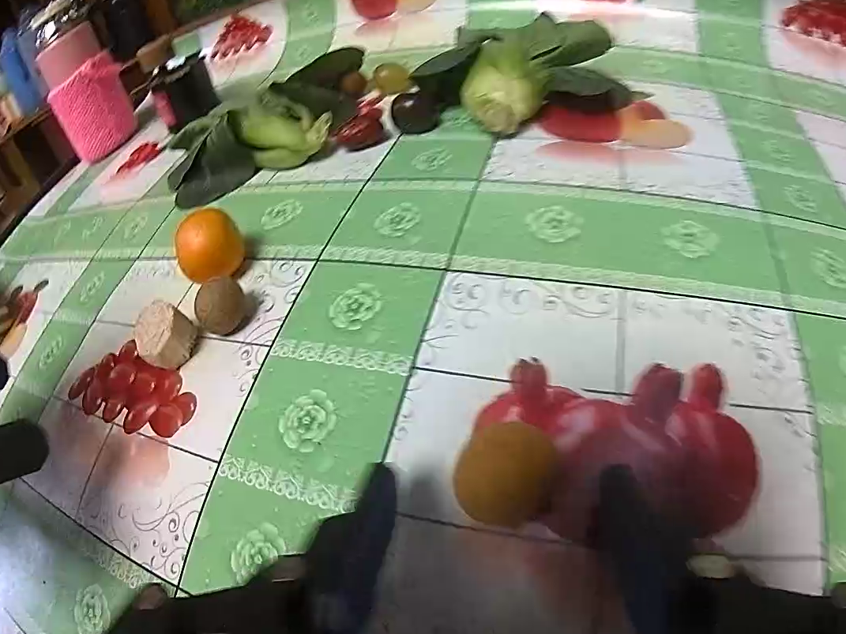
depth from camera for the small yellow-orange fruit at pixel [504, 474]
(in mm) 114mm
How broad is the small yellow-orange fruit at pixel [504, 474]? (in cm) 2.5cm
